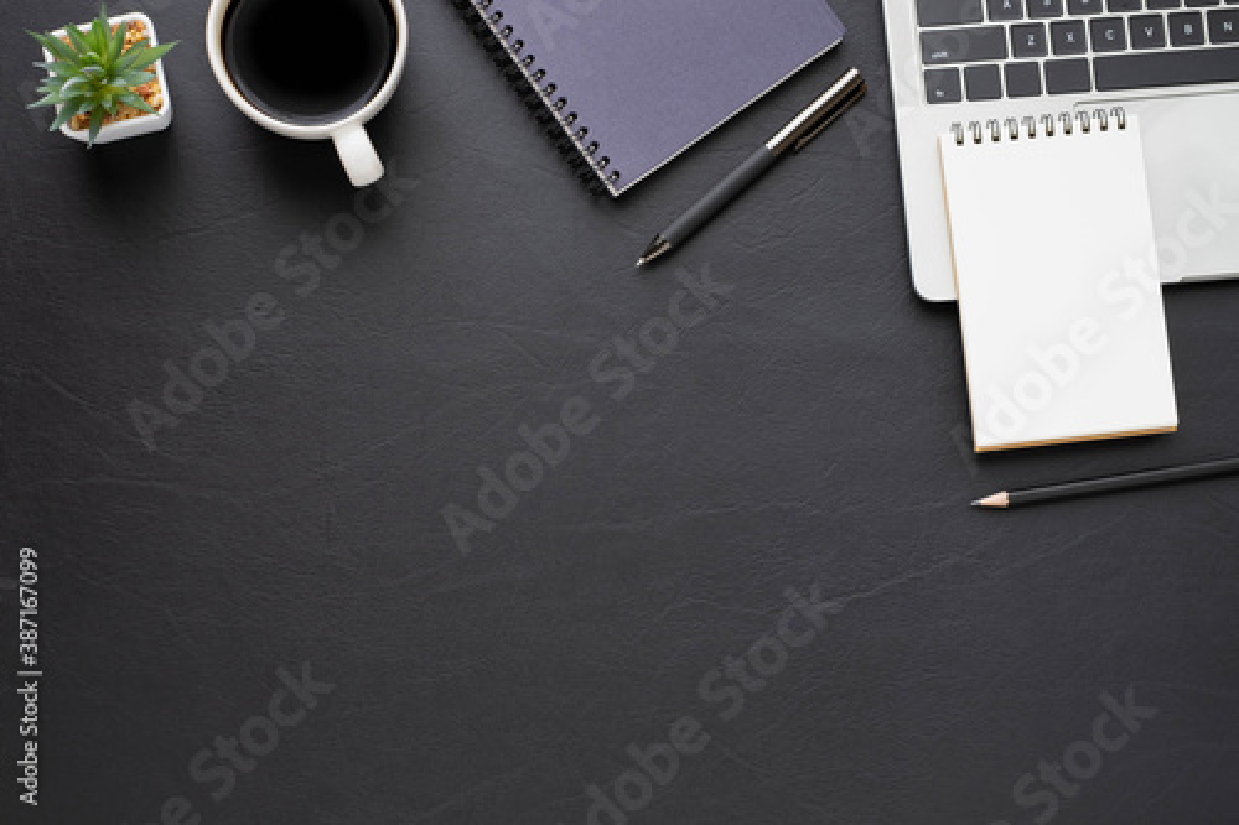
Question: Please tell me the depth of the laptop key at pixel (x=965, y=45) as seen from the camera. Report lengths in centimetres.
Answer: 89.0

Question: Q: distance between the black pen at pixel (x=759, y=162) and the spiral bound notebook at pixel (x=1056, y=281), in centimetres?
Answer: 14.8

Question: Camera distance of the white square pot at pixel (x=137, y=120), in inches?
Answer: 34.2

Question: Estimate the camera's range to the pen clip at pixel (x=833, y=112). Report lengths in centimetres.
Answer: 89.9

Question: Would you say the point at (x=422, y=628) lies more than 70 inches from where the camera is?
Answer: No

